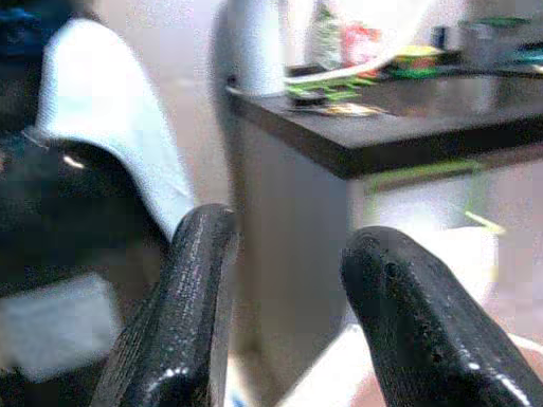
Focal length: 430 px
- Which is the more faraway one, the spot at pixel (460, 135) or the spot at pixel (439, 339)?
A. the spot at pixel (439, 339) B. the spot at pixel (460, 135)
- B
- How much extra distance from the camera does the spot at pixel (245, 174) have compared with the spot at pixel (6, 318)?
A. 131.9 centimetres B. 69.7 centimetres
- B
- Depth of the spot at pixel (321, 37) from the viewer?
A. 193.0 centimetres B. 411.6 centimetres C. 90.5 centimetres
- C
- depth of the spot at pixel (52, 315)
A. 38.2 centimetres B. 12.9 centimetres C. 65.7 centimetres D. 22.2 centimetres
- D
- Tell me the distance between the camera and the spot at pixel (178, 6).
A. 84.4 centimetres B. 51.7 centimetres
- A
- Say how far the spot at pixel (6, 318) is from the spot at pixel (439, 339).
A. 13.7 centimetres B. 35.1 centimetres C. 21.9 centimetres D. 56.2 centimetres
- C
